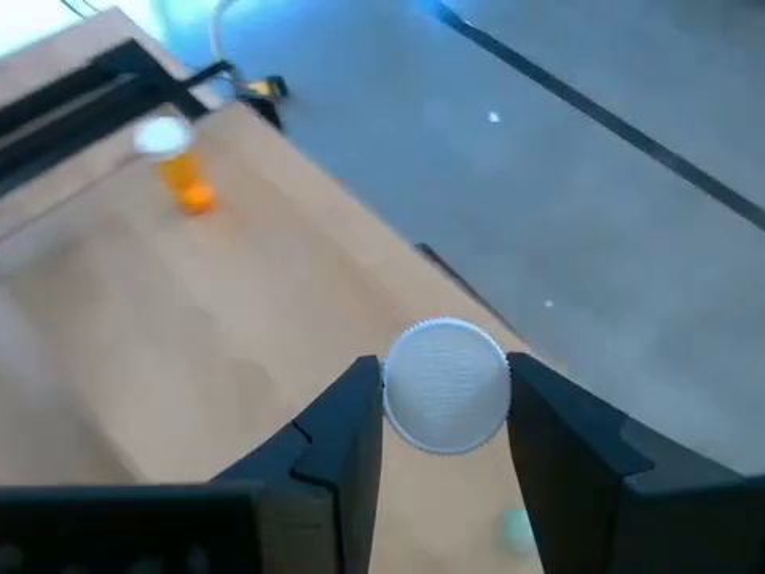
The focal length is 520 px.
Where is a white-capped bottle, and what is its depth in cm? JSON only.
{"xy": [440, 383], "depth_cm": 10.0}
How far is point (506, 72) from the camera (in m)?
1.863
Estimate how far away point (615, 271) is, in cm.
148.0
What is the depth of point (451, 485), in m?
0.257
